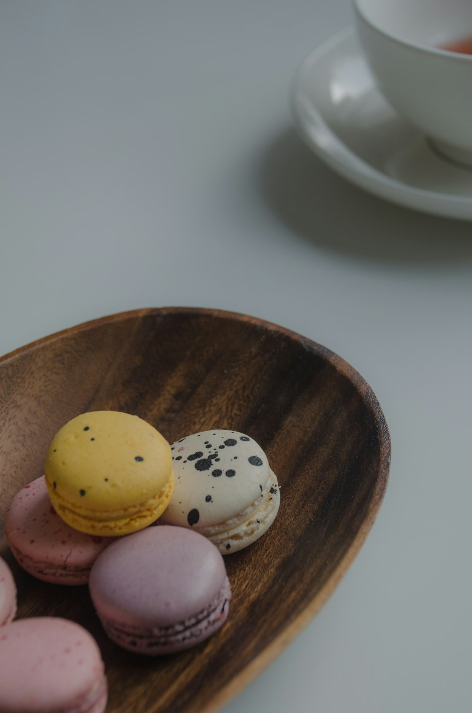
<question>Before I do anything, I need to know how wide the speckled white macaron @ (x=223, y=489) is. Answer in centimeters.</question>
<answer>My estimate is 4.3 centimeters.</answer>
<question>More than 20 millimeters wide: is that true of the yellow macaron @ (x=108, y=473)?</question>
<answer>Yes</answer>
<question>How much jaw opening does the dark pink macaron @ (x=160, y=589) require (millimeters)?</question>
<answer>Maybe 44 millimeters.</answer>
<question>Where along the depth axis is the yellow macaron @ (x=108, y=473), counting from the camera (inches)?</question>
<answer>Estimated at 14.2 inches.</answer>
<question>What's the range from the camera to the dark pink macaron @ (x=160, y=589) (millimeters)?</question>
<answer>That's 342 millimeters.</answer>
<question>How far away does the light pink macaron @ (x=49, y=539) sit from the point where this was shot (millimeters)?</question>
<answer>Roughly 366 millimeters.</answer>
